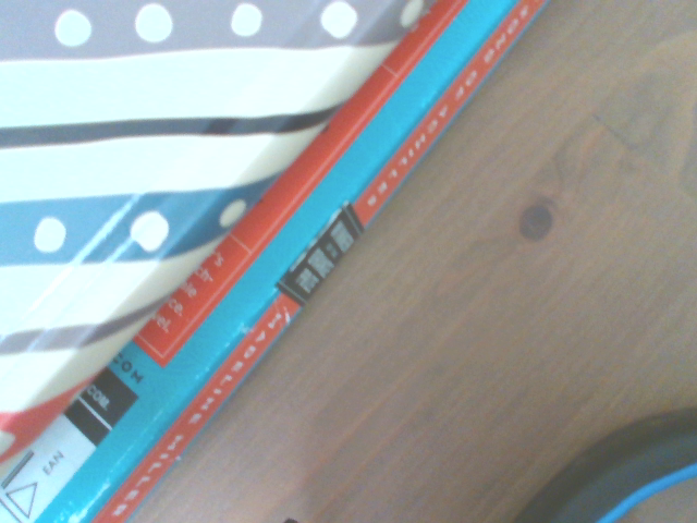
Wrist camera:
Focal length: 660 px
How far is the surface at 502,147 from where the picture was taken?
Answer:
Approx. 17.0 cm.
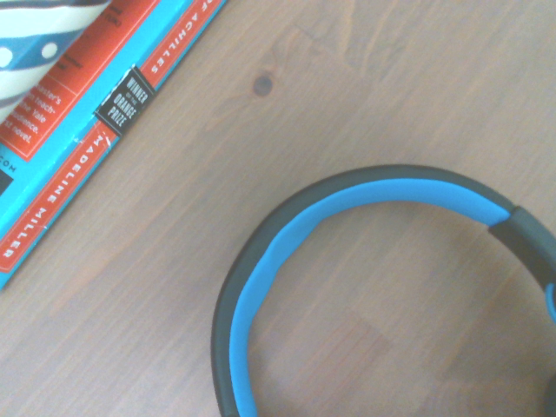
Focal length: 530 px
How far is the surface at 370,308 from where the picture was taken?
Answer:
Approx. 20.9 cm.
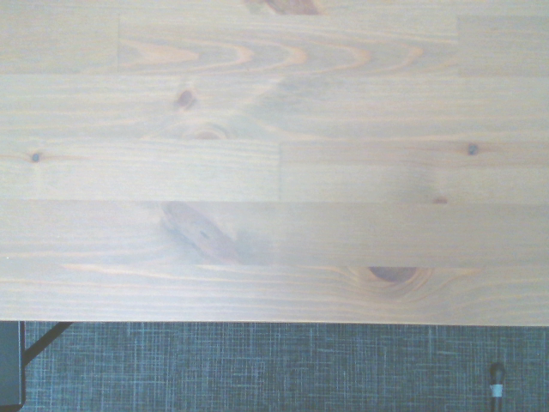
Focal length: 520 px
How far is the surface at 22,253 from where the picture was taken?
Answer:
Approx. 37.5 cm.
